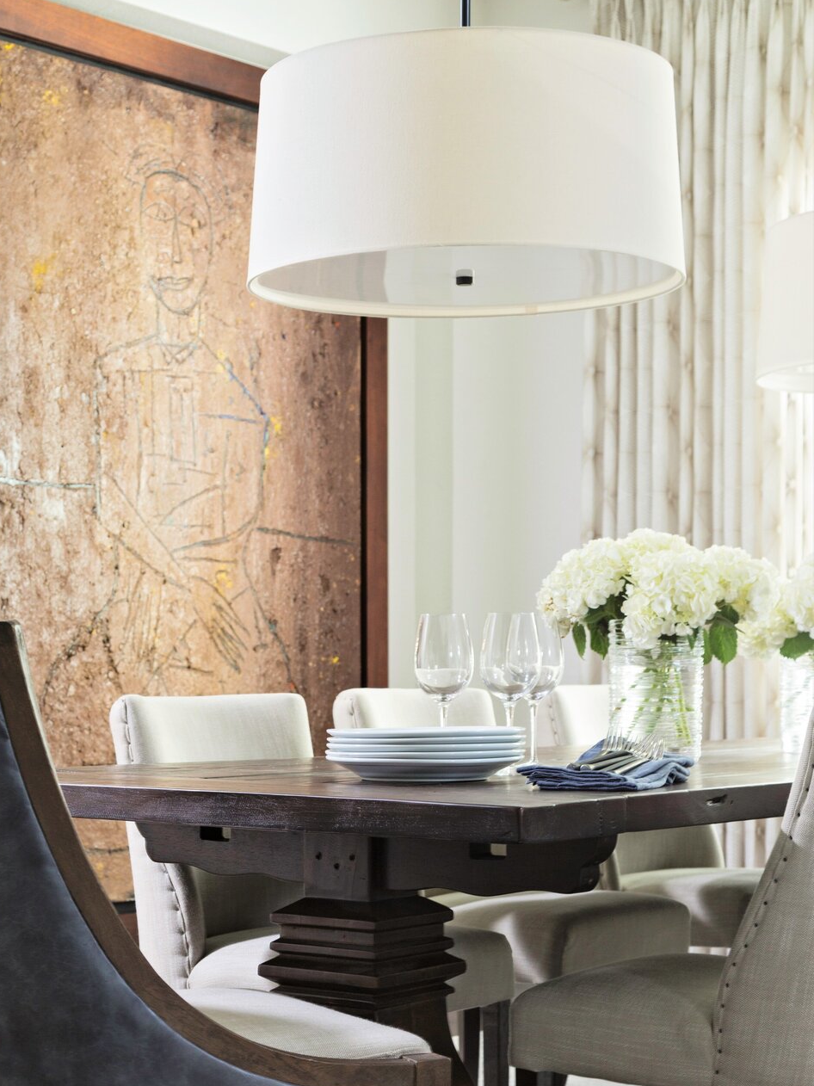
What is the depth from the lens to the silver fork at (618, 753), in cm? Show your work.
Edges: (570, 767), (666, 749)
True size parallel to the image plane: about 14.8 cm
Size in pixels = sqrt((666 - 570)^2 + (767 - 749)^2) = 98 px
Focal length: about 1750 px
Distance = focal length * true size / size in pixels = 1750 * 14.8 / 98 = 264.3 cm
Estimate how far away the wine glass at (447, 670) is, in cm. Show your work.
Edges: (444, 613), (444, 726)
True size parallel to the image plane: about 15.6 cm
Size in pixels = 726 - 613 = 113 px
Distance = focal length * true size / size in pixels = 1750 * 15.6 / 113 = 241.6 cm
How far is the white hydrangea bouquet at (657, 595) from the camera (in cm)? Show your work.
Edges: (541, 586), (775, 597)
True size parallel to the image plane: about 37.3 cm
Size in pixels = sqrt((775 - 541)^2 + (597 - 586)^2) = 234 px
Distance = focal length * true size / size in pixels = 1750 * 37.3 / 234 = 279.0 cm
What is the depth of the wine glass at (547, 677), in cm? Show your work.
Edges: (545, 617), (535, 762)
True size parallel to the image plane: about 20.9 cm
Size in pixels = sqrt((545 - 535)^2 + (762 - 617)^2) = 145 px
Distance = focal length * true size / size in pixels = 1750 * 20.9 / 145 = 252.2 cm
